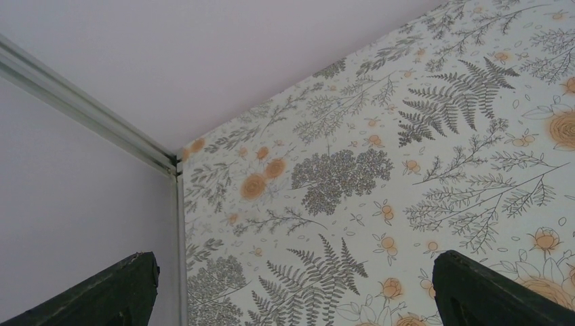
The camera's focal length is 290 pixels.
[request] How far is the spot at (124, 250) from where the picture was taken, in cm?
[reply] 38.8 centimetres
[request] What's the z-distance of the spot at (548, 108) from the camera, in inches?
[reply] 12.0 inches
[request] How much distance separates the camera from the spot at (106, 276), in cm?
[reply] 7.3 centimetres
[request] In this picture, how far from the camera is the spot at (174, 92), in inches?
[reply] 18.1 inches
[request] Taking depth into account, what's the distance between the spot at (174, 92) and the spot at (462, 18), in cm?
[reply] 43.6 centimetres
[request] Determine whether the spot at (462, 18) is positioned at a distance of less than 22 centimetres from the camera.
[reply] no
